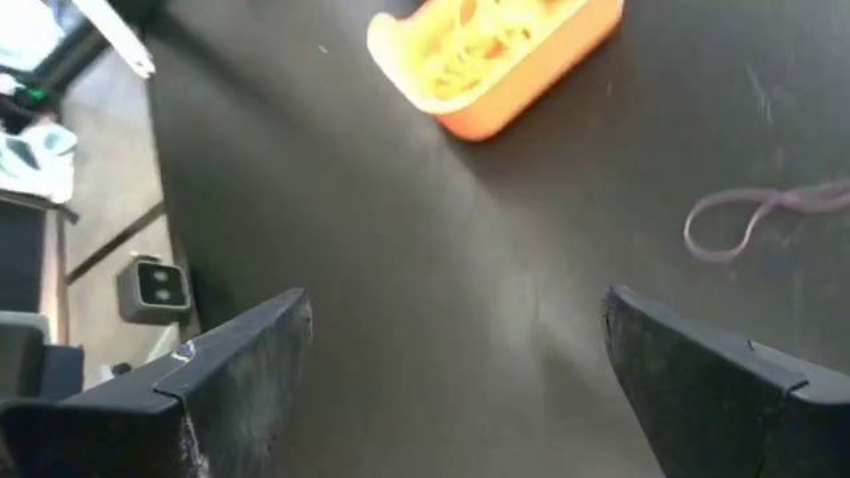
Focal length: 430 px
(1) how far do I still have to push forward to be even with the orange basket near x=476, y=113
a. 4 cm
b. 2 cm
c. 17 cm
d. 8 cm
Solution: c
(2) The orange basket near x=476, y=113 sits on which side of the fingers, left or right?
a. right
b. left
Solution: a
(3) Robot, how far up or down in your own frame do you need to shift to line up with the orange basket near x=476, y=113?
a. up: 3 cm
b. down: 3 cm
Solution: a
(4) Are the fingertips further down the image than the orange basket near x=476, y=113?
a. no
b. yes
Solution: b
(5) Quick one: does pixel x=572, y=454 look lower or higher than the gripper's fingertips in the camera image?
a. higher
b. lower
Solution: b
